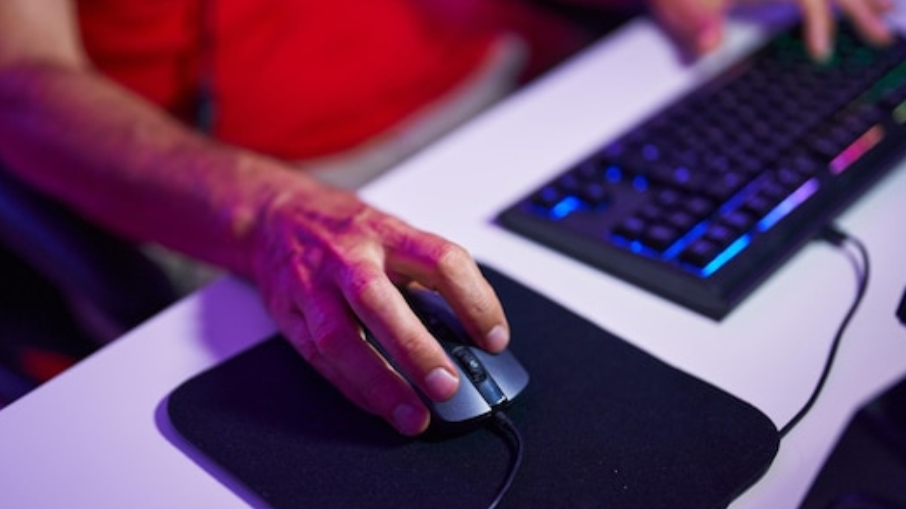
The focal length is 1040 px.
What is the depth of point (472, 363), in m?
0.592
